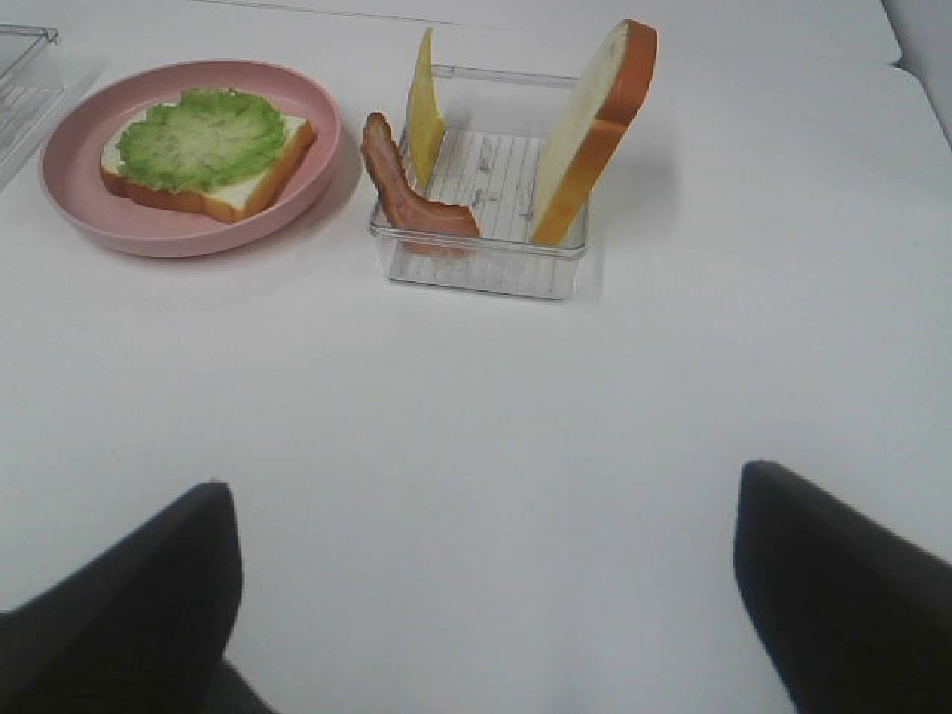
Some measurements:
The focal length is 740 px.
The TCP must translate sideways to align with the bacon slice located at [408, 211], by 3 cm to the left.
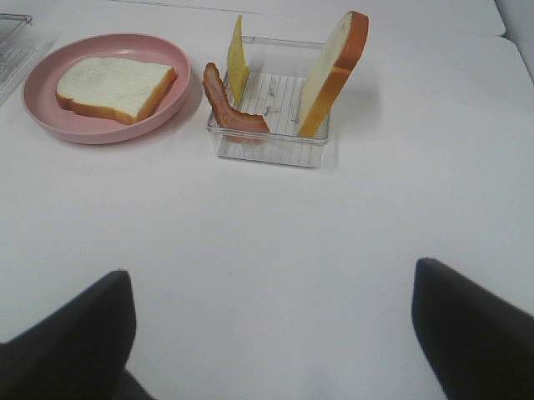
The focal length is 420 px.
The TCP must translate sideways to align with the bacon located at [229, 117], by 3 cm to the left.
